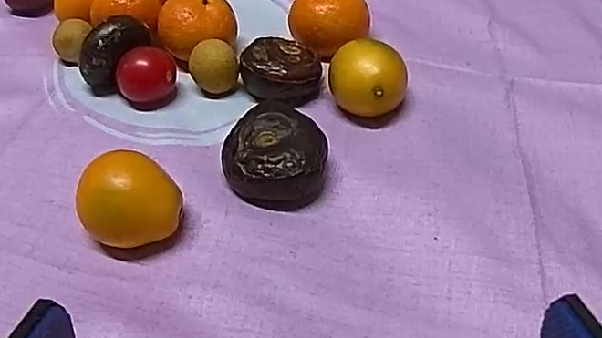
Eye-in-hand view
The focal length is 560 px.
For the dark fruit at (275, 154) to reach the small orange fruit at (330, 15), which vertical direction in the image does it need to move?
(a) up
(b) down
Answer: a
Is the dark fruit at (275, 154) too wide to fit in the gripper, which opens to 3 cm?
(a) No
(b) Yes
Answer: b
